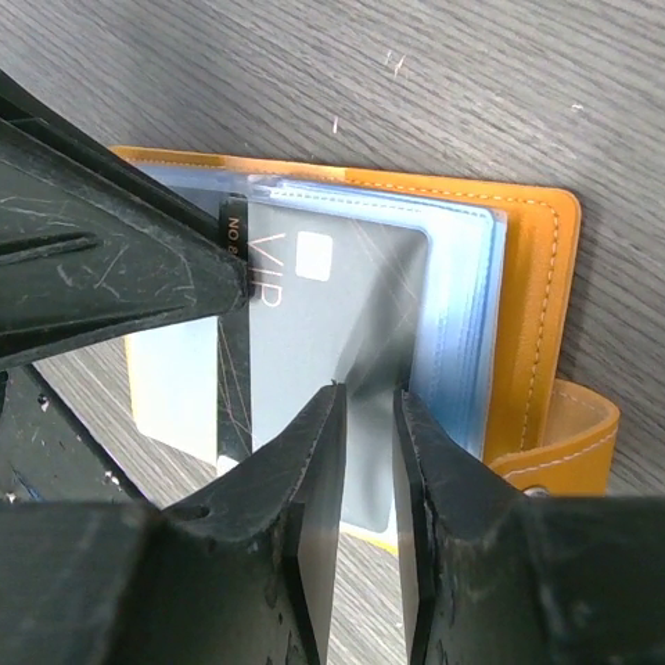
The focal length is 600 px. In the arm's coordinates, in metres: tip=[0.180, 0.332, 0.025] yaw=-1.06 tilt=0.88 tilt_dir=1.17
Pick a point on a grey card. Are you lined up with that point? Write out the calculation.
Grey card: at (319, 298)
Going straight down, the gripper lands at: (369, 400)
Error right in the image ~ -0.013 m
Error up in the image ~ 0.024 m
Image right, in the arm's axes = (cos(yaw), sin(yaw)) = (cos(-1.06), sin(-1.06)) = (0.489, -0.872)
Image up, in the arm's axes = (-sin(yaw), cos(yaw)) = (0.872, 0.489)
Move = error right * image right + error up * image up = -0.013 * (0.489, -0.872) + 0.024 * (0.872, 0.489) = (0.015, 0.023) m
New position = tip + move = (0.180, 0.332) + (0.015, 0.023) = (0.195, 0.355) m
Distance to move = sqrt(0.015**2 + 0.023**2) = 0.027 m
Lined up (within 0.02 m)? 0.027 >= 0.02, so no
